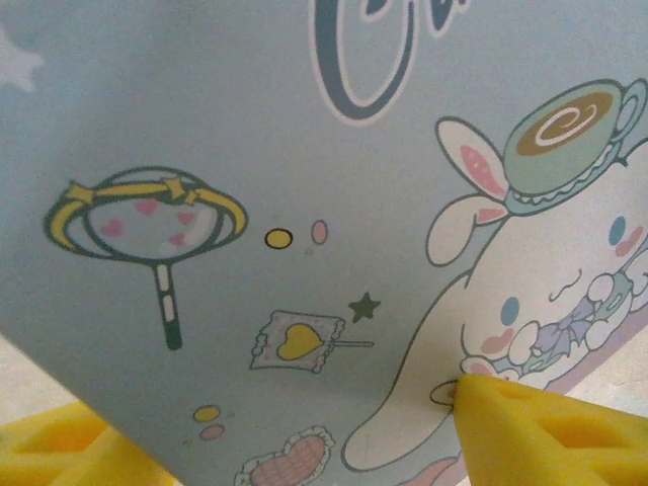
1. What is the distance between the camera and point (280, 335)?
A: 71 millimetres B: 125 millimetres
A
2. Estimate depth: point (451, 149).
A: 8 millimetres B: 68 millimetres C: 33 millimetres D: 16 millimetres
B
3. Camera distance of point (467, 450)?
A: 35 millimetres B: 136 millimetres C: 55 millimetres D: 87 millimetres
D
4. What's the depth to point (558, 430)?
A: 39 millimetres B: 136 millimetres C: 73 millimetres
C
